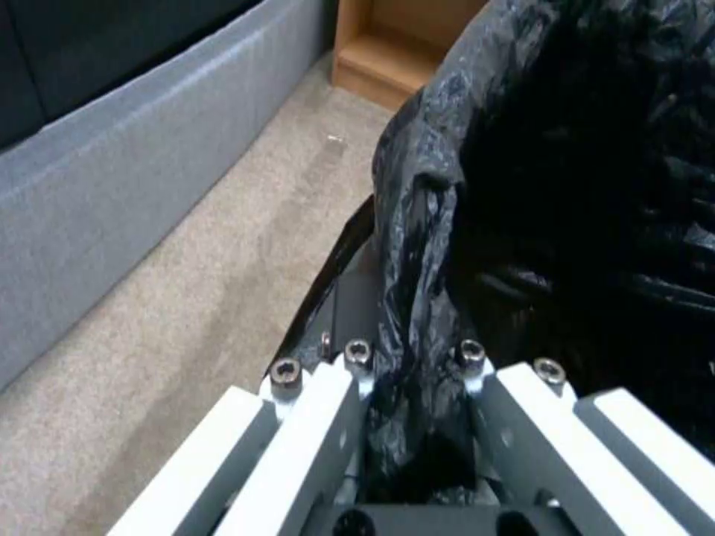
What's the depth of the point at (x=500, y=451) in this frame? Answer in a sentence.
Seen from the camera, the point at (x=500, y=451) lies at a depth of 87 mm.
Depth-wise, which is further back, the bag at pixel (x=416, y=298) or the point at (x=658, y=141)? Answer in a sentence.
Checking the bag at pixel (x=416, y=298) against the point at (x=658, y=141), the farther from the camera turns out to be the point at (x=658, y=141).
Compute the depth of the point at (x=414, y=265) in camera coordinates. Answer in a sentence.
The point at (x=414, y=265) lies at roughly 104 mm from the camera.
